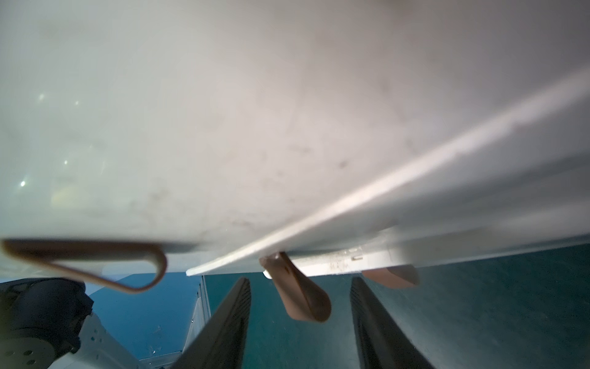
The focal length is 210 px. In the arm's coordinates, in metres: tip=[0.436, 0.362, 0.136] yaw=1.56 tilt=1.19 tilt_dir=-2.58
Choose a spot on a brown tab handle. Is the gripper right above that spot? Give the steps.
Brown tab handle: pixel (300, 297)
Spot straight below the gripper: (308, 295)
Error right in the image ≈ -0.004 m
Error up in the image ≈ -0.001 m
Image right, in the arm's axes = (cos(yaw), sin(yaw)) = (cos(1.56), sin(1.56)) = (0.011, 1.000)
Image up, in the arm's axes = (-sin(yaw), cos(yaw)) = (-1.000, 0.011)
Move = error right × image right + error up × image up = -0.004 × (0.011, 1.000) + (-0.001) × (-1.000, 0.011) = (0.001, -0.004) m
New position = tip + move = (0.436, 0.362) + (0.001, -0.004) = (0.437, 0.358) m
Distance to move = √(0.001² + (-0.004)²) = 0.004 m
Lined up (within 0.02 m)? 0.004 < 0.02, so yes
